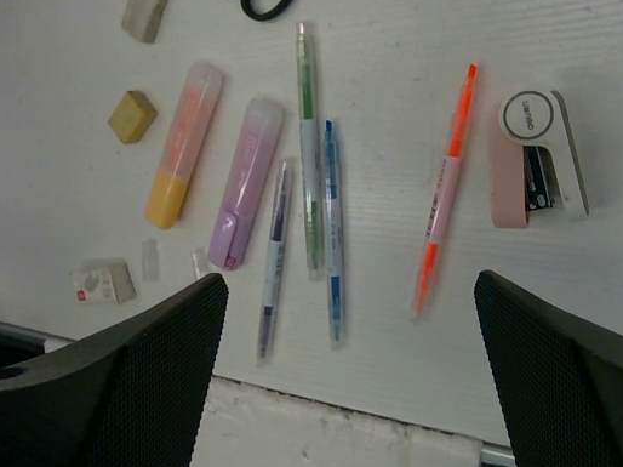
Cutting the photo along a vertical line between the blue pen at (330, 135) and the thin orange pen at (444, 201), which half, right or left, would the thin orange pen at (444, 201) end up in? right
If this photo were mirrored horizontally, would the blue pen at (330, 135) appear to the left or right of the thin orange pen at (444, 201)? right
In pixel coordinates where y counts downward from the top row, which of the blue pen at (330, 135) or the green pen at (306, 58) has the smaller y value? the green pen
